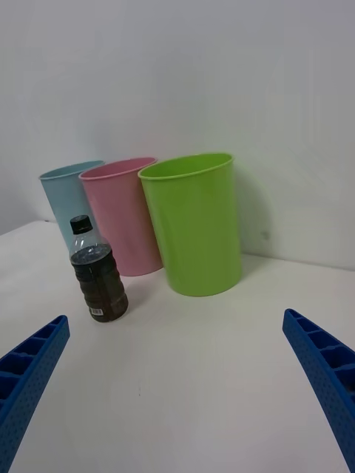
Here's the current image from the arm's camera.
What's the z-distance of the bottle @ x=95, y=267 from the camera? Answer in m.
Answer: ~0.456 m
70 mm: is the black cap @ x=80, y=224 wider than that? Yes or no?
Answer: No
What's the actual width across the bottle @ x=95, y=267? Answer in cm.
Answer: ~6.5 cm
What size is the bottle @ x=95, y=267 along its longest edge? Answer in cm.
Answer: ~18.5 cm
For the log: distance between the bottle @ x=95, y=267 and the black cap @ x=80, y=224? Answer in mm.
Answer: ~70 mm
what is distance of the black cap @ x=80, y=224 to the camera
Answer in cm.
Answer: ~44.6 cm
